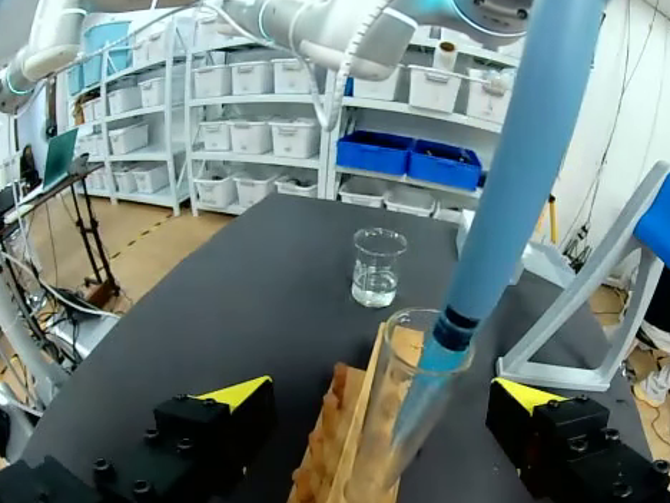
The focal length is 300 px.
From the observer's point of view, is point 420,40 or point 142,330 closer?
point 142,330

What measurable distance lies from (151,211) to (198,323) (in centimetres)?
273.1

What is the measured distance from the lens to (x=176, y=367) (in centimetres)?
27.9

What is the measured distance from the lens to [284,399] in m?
0.26

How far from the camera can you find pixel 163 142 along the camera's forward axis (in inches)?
105.19

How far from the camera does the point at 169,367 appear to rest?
279 millimetres

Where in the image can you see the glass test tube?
(392, 436)

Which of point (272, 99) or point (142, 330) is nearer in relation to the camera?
point (142, 330)

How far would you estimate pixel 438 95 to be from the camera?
1.38 metres

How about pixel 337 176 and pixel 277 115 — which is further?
pixel 277 115

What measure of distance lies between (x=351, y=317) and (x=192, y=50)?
2.35m

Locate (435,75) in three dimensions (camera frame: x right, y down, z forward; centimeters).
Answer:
(47.6, -92.3, 130.8)

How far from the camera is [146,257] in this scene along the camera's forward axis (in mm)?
1844

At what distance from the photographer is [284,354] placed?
307 millimetres

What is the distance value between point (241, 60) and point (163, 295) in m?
2.46

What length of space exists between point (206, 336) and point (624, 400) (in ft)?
1.74

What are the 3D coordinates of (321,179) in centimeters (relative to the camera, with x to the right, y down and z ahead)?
(-9.4, -45.6, 189.8)

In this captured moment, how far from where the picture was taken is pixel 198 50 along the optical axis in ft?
5.55
